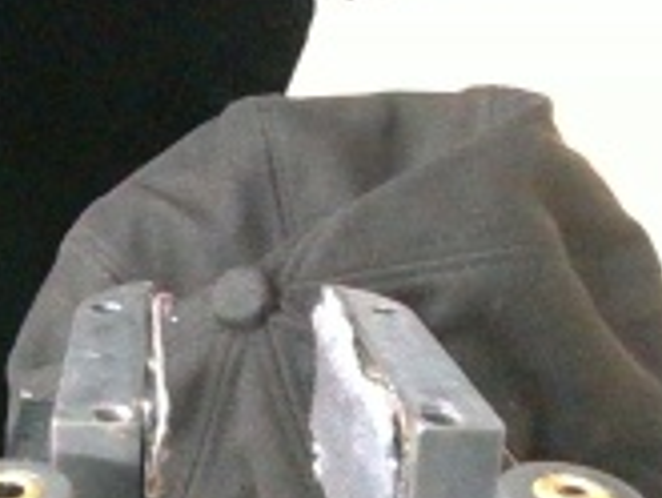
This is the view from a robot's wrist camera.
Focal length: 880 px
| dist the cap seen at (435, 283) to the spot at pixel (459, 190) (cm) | 3.0 |
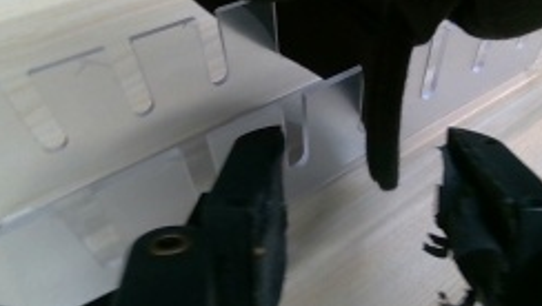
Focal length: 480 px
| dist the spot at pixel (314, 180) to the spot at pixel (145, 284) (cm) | 16.1 |
